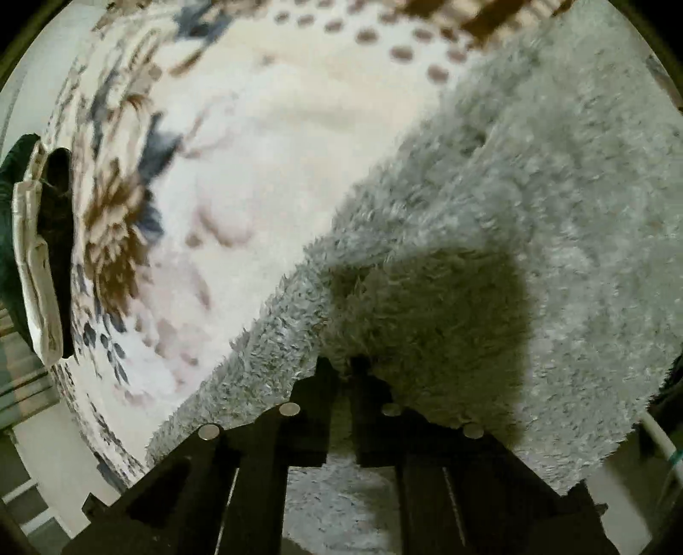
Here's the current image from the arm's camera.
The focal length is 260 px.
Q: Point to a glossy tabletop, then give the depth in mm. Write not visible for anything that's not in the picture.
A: not visible
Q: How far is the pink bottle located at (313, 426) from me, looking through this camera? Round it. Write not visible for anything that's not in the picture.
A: not visible
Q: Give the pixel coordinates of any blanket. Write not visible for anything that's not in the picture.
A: (265, 150)
